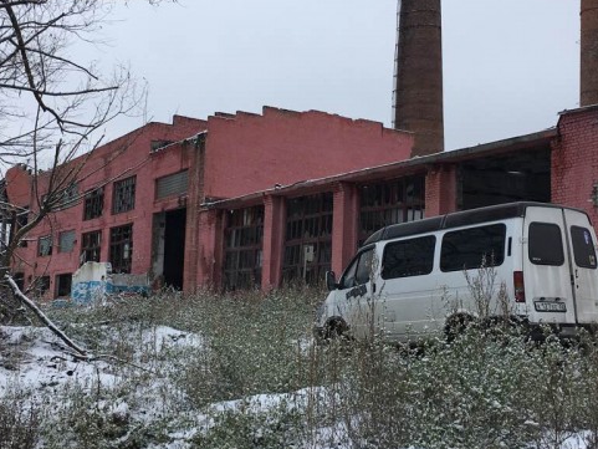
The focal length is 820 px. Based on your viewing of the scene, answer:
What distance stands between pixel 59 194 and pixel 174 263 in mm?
20791

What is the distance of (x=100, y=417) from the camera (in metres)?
7.97

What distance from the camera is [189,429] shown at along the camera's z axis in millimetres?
7546

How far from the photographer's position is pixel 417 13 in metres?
34.1

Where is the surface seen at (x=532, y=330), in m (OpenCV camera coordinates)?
(2.93, 1.32, 10.34)

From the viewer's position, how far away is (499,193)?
20.4 metres

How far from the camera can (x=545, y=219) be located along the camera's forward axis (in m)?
11.1

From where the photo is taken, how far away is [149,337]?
1295 centimetres

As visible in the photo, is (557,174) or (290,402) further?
(557,174)

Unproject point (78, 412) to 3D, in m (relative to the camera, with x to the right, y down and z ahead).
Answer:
(-2.13, 1.81, 7.90)

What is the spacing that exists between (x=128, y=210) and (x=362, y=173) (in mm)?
13804

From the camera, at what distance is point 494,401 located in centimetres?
562

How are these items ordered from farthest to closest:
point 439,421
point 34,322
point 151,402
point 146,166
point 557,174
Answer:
point 146,166, point 557,174, point 34,322, point 151,402, point 439,421

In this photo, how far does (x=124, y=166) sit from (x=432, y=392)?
2861cm

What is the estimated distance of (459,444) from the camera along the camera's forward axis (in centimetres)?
552

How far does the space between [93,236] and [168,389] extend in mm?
27542

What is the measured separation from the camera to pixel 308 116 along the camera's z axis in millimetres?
30148

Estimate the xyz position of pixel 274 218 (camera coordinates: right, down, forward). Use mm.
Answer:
(-765, -193, 25073)

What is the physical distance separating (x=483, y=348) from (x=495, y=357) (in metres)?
0.15

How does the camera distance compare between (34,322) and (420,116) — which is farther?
(420,116)

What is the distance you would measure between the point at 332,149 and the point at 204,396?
22656 millimetres

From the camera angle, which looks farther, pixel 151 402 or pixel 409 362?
pixel 151 402

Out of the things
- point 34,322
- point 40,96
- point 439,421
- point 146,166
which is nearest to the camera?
point 439,421
